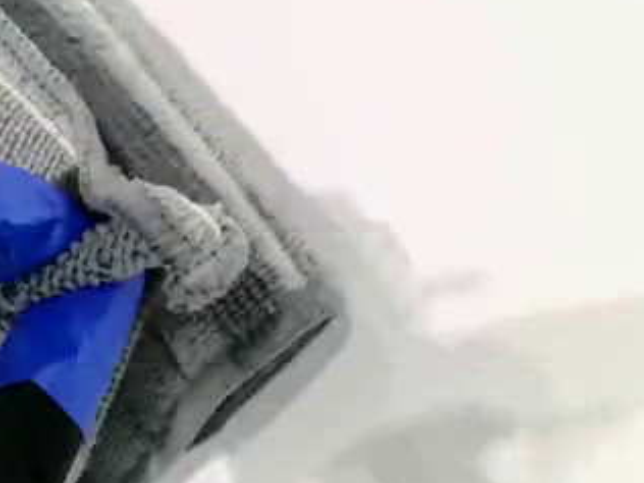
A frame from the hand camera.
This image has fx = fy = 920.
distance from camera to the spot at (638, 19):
0.15 meters
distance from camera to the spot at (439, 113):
0.16 meters
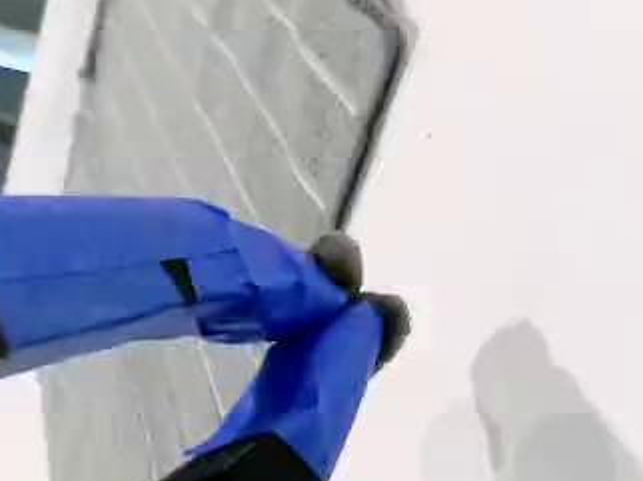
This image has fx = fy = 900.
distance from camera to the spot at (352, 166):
0.21 meters
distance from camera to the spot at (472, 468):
0.16 meters
